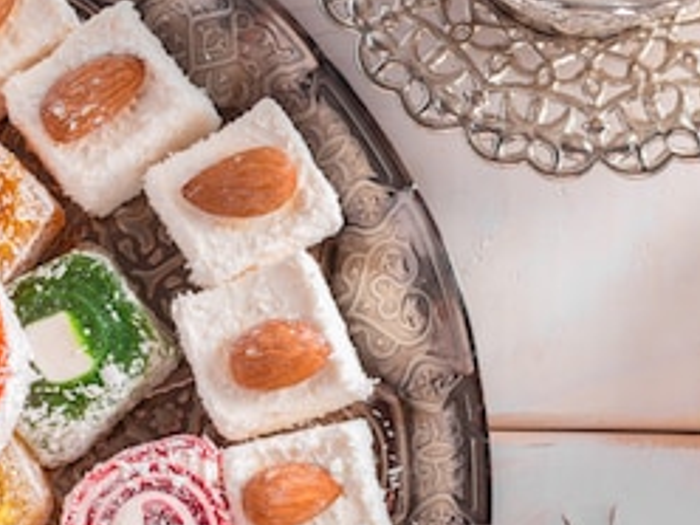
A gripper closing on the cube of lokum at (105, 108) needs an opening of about 0.03 m.
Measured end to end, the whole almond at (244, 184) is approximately 0.02 m.
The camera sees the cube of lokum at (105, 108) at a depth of 0.54 m.
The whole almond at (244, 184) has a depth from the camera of 0.53 m.
